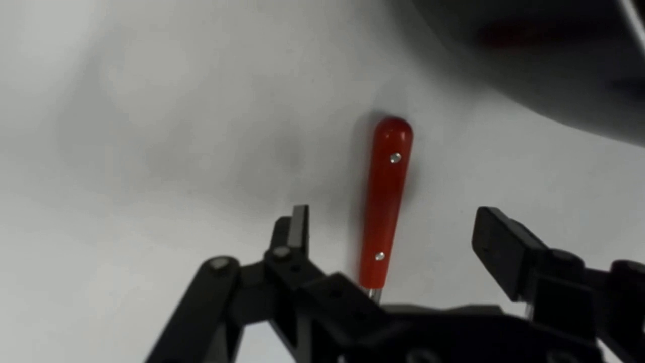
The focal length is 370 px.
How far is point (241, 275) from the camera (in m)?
0.12
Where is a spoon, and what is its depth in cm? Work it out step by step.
Location: (385, 201)
Edges: (364, 206), (399, 211)
Size in the image = √((399 − 364)² + (211 − 206)²) = 35 px
Real size ≈ 1.7 cm
Distance = focal length × real size ÷ size in the image = 370 × 1.7 ÷ 35 = 18.0 cm
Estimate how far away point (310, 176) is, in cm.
17.3
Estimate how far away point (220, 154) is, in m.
0.16
